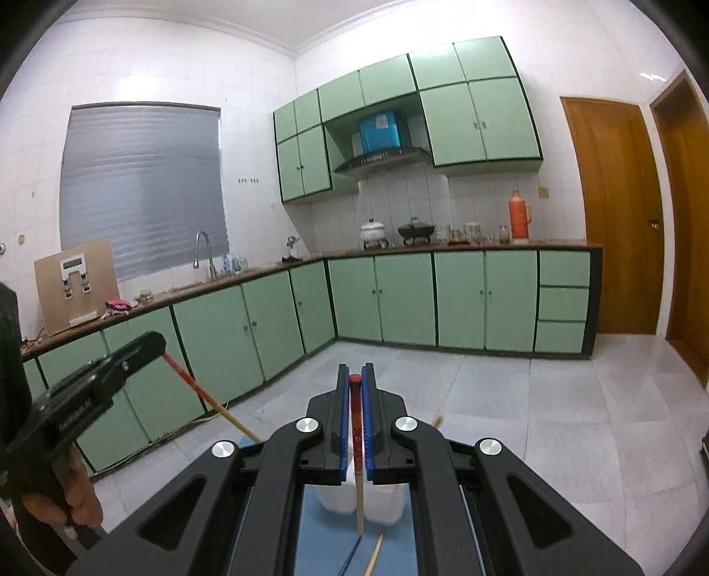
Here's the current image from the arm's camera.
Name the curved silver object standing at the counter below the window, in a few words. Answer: A kitchen faucet
Report the depth value at the spot at (269, 352). Answer: About 181 centimeters.
What's the depth to the holder @ (381, 505)? Answer: About 31 centimeters.
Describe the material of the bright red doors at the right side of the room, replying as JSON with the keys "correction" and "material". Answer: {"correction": "The doors are brown, not bright red.", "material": "They look like wood."}
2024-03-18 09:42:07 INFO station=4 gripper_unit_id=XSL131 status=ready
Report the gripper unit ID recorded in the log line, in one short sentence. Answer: The gripper unit ID is XSL131.
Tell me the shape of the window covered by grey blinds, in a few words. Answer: Roughly rectangular
